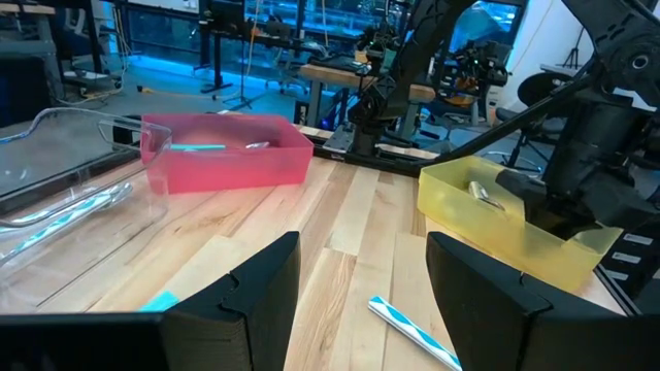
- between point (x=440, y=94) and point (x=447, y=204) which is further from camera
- Given point (x=440, y=94) and point (x=447, y=204), the farther one from the lens is point (x=440, y=94).
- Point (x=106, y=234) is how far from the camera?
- In camera coordinates, point (x=106, y=234) has a depth of 37.9 cm.
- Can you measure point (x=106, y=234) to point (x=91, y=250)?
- Measured point to point, point (x=106, y=234) and point (x=91, y=250) are 3.1 cm apart.
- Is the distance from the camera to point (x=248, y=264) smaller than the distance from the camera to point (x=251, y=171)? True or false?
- True
